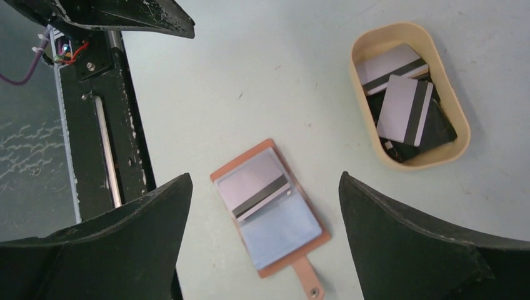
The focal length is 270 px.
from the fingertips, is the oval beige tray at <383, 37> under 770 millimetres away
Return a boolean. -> True
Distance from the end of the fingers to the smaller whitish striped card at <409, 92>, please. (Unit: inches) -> 11.1
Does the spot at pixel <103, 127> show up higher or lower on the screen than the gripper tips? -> Higher
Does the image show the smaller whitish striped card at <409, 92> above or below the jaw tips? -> Above
